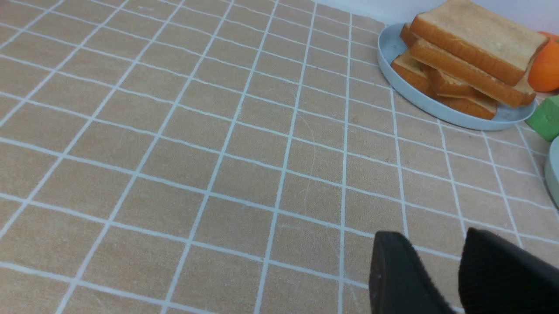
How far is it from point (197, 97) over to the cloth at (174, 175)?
approximately 0.089 m
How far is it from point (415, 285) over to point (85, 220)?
approximately 0.203 m
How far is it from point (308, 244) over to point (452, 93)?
approximately 0.245 m
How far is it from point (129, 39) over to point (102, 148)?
approximately 0.139 m
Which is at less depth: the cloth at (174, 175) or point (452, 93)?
the cloth at (174, 175)
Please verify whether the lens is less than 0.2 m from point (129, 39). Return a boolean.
false
